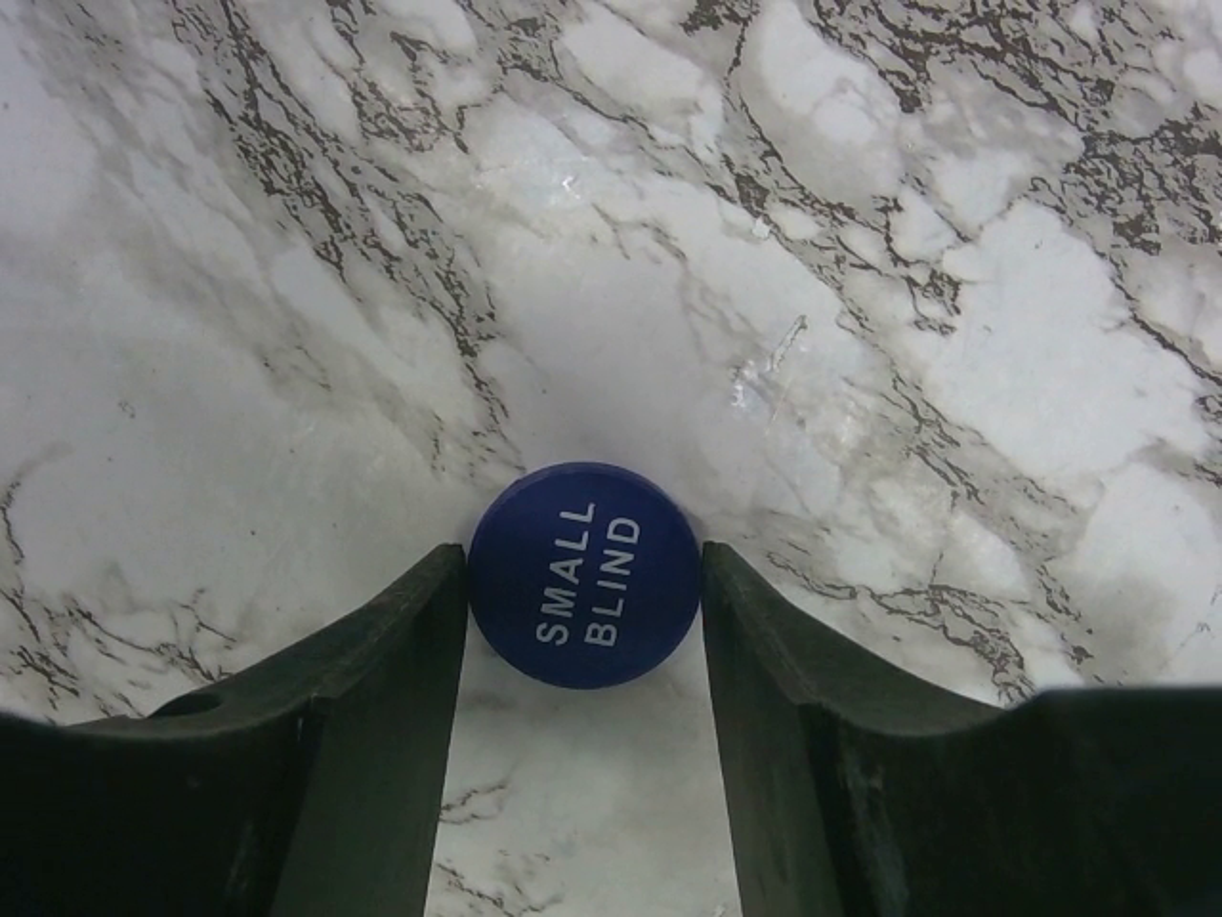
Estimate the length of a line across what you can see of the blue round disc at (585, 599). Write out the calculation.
Actual size ≈ 4.7 cm
Edges: (585, 463), (585, 688)
Size in pixels = 688 - 463 = 225 px
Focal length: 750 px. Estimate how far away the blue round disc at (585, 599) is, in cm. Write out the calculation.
Depth = focal length * actual size / size in pixels = 750 * 4.7 / 225 = 15.7 cm
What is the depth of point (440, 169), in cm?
13.8
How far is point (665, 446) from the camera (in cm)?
14.9
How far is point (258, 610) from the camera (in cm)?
15.5
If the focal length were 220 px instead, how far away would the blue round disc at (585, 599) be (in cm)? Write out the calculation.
Depth = focal length * actual size / size in pixels = 220 * 4.7 / 225 = 4.6 cm
